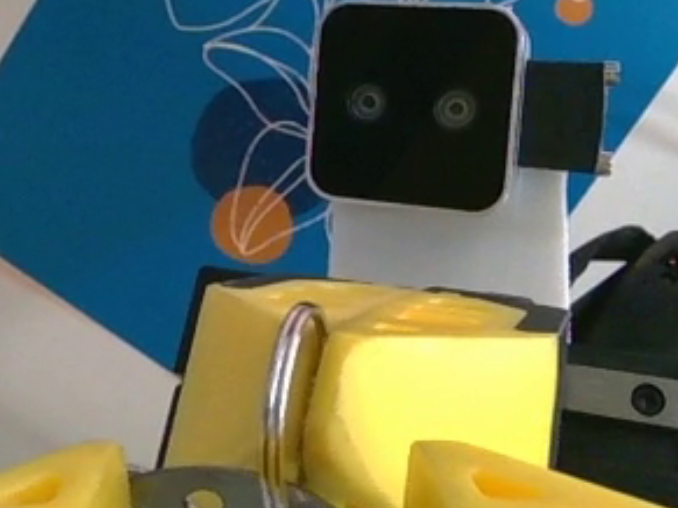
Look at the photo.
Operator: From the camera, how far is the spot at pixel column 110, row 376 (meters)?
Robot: About 0.718 m
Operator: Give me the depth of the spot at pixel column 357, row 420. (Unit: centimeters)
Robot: About 10.1 cm
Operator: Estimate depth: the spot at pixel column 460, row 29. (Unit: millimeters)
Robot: About 182 mm
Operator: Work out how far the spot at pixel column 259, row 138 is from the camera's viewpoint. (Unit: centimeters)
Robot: About 67.7 cm
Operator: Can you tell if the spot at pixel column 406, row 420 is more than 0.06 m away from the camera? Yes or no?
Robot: Yes
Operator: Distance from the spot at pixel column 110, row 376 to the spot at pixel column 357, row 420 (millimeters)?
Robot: About 648 mm
